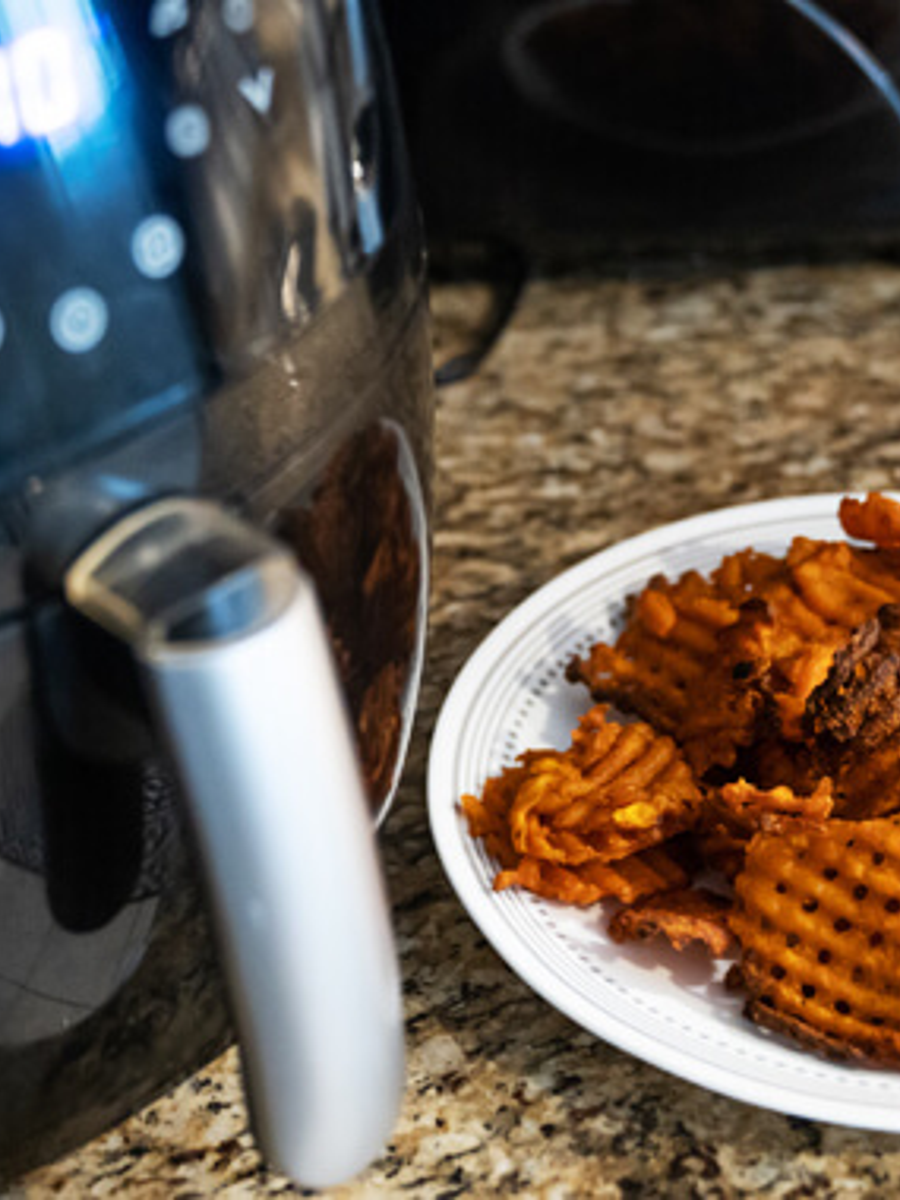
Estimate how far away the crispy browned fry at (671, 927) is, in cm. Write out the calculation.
Edge pixels: (609, 919), (734, 942)
Real span ≈ 4.2 cm
Apparent span = √((734 - 609)² + (942 - 919)²) = 127 px
Focal length ≈ 1960 px
Depth = focal length × real span / apparent span = 1960 × 4.2 / 127 = 64.8 cm
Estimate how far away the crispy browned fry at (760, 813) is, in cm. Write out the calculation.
Edge pixels: (702, 856), (827, 778)
Real span ≈ 5.0 cm
Apparent span = √((827 - 702)² + (856 - 778)²) = 147 px
Depth = focal length × real span / apparent span = 1960 × 5.0 / 147 = 66.7 cm
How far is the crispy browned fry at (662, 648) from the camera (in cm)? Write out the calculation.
Edge pixels: (777, 558), (656, 730)
Real span ≈ 8.0 cm
Apparent span = √((777 - 656)² + (730 - 558)²) = 210 px
Depth = focal length × real span / apparent span = 1960 × 8.0 / 210 = 74.7 cm
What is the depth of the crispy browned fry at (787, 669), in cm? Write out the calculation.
Edge pixels: (803, 602), (737, 720)
Real span ≈ 4.9 cm
Apparent span = √((803 - 737)² + (720 - 602)²) = 135 px
Depth = focal length × real span / apparent span = 1960 × 4.9 / 135 = 71.1 cm
